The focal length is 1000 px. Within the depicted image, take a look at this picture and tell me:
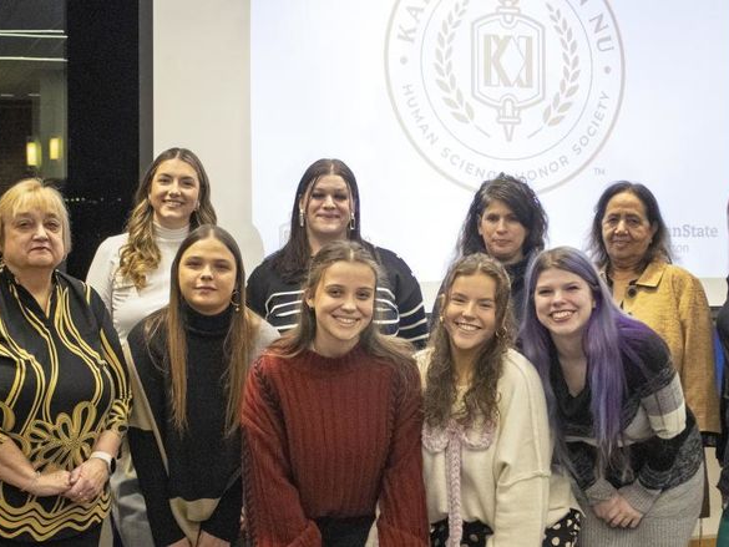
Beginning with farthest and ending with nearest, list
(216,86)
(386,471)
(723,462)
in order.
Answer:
(216,86)
(723,462)
(386,471)

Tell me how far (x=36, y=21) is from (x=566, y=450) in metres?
2.95

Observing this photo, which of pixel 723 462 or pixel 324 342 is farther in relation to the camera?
pixel 723 462

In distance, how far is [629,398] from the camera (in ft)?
7.84

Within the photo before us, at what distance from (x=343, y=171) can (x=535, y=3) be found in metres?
1.66

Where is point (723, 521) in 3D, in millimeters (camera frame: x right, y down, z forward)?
(992, 686, 2730)

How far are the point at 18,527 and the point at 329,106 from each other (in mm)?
2129

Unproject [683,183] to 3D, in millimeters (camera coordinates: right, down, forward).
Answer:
(1417, -399, 4390)

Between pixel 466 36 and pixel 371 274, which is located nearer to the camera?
pixel 371 274

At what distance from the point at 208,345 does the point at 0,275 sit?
52 centimetres

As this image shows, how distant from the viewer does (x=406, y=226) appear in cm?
403

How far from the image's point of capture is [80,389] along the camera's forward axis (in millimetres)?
2326

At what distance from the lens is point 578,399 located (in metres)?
2.40

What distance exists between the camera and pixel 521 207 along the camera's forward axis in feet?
9.76

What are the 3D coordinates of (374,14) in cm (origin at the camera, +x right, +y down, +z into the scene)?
(4, -103, 397)

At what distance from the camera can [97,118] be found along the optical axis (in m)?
3.95

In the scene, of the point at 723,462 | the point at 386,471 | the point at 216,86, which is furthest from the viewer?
the point at 216,86

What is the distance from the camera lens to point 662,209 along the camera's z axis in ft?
14.4

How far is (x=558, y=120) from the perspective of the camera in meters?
4.26

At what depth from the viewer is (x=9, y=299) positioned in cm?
235

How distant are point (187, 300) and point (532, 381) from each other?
0.88 metres

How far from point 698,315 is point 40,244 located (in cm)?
183

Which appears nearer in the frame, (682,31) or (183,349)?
(183,349)
